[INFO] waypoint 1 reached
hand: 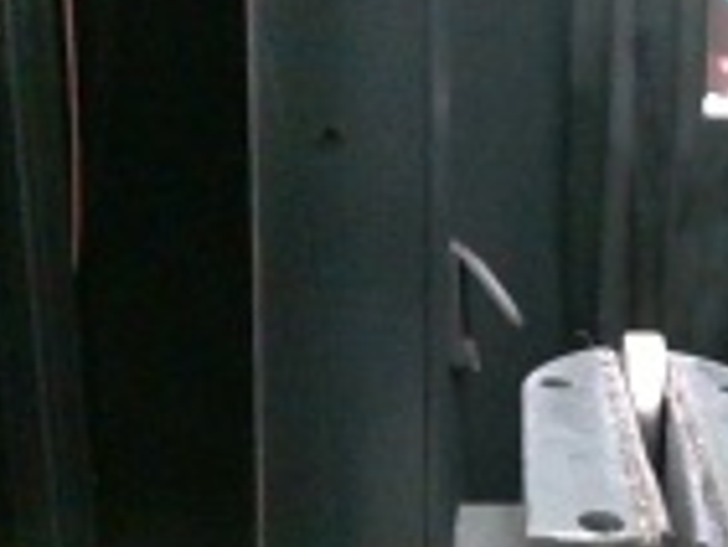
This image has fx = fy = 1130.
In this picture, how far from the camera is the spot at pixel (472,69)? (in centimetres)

169

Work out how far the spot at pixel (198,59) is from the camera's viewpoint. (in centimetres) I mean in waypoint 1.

154

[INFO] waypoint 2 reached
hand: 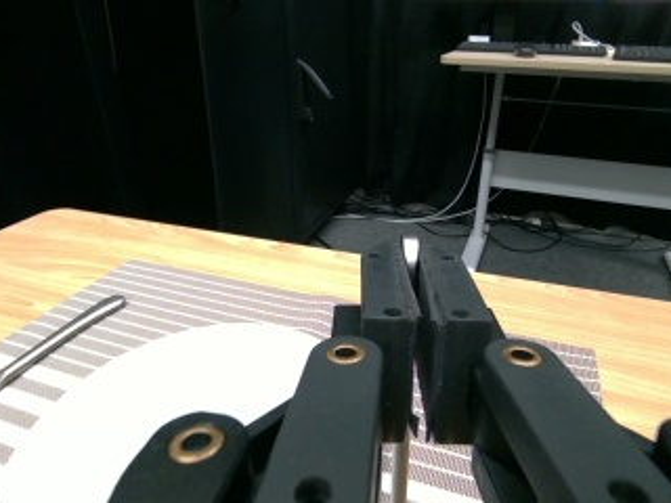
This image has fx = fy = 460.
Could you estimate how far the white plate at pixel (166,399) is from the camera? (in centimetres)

31

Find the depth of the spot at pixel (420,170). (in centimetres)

201

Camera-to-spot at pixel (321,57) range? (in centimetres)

159

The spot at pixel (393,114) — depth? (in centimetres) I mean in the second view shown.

198

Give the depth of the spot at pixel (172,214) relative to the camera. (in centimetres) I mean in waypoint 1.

159

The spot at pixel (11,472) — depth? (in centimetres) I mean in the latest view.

25

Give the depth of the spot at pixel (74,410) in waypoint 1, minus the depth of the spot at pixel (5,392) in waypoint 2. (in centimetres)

133

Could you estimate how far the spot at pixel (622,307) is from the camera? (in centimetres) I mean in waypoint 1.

213

